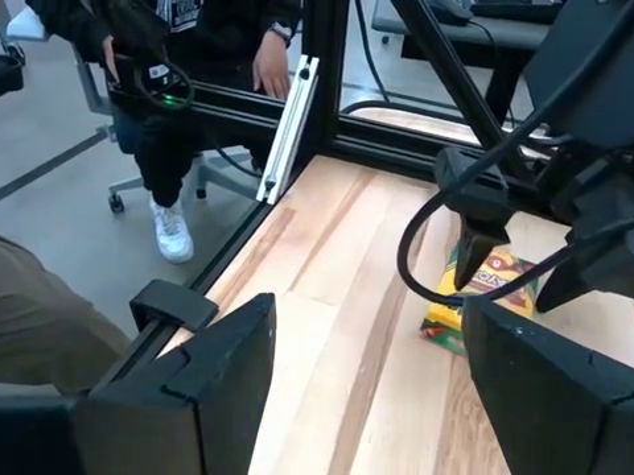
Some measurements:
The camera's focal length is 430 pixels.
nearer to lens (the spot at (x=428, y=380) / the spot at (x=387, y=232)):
The spot at (x=428, y=380).
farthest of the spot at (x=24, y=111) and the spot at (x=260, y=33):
The spot at (x=24, y=111).
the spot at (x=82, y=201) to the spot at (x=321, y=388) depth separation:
1.47 metres.
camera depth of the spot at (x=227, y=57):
1.31 metres.
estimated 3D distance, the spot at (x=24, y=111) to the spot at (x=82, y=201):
0.97 metres.
